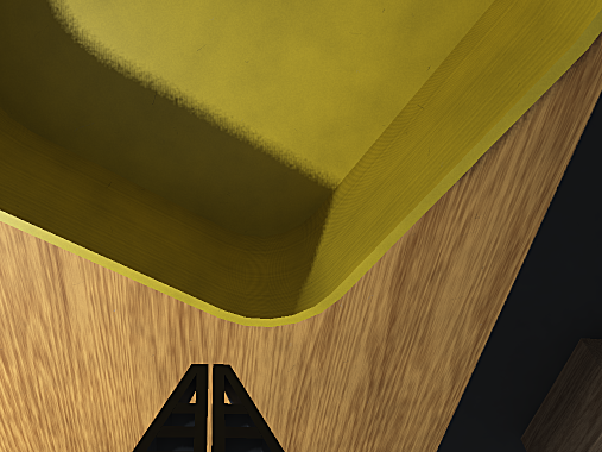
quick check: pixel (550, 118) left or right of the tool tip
right
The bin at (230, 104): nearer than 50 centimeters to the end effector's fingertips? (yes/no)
Yes.
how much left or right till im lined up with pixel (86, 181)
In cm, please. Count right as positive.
-8.2
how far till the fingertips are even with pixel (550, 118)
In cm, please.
25.1
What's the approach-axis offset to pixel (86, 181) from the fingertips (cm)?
23.0
